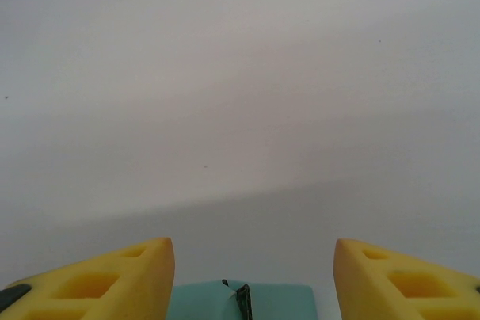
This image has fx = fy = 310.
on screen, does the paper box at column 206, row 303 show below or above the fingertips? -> below
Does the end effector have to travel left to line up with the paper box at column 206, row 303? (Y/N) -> Y
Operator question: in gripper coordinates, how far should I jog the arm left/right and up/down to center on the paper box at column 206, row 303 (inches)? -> 1.2 left, 4.1 down
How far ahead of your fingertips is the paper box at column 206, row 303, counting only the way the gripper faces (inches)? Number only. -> 2.2
